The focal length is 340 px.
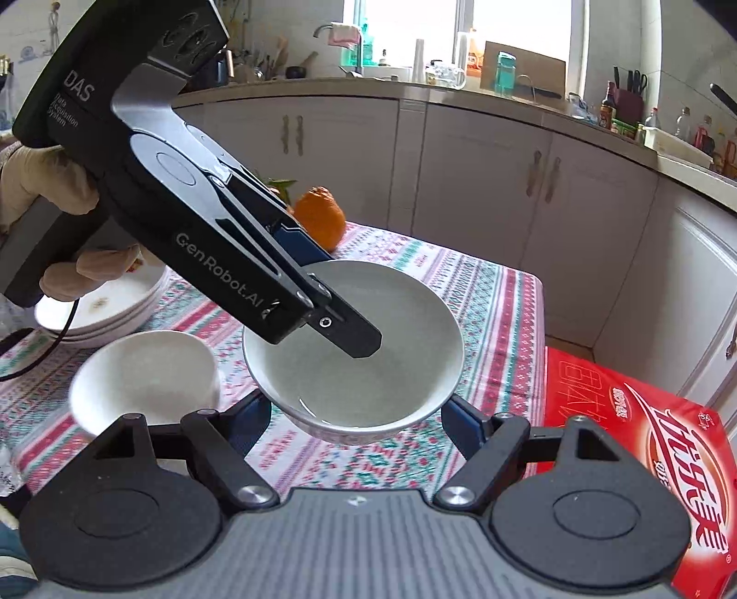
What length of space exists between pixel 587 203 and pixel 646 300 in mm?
334

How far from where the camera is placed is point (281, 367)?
0.506 feet

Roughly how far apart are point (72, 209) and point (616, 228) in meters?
1.174

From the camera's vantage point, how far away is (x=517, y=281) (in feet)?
1.554

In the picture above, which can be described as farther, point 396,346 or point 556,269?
point 556,269

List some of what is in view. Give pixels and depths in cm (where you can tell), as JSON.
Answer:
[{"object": "white bowl", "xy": [369, 383], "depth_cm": 17.5}, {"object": "red drink carton", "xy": [645, 438]}]

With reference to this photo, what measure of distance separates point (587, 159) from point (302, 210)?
84.9 centimetres

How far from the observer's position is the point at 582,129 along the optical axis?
0.687 metres

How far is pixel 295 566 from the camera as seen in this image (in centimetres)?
3.8

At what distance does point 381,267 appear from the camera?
0.605 ft

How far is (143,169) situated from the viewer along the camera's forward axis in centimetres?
7.3

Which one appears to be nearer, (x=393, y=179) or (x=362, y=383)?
(x=362, y=383)

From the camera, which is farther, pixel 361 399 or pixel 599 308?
pixel 599 308

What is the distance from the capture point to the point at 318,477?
0.219 meters

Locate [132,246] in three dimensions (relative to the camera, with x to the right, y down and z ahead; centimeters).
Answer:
(-10.4, -3.2, 13.1)

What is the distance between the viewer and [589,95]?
93.4 centimetres

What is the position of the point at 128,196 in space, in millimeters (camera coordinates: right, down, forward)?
(-63, -33, 75)

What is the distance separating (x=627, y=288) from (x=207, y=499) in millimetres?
1197
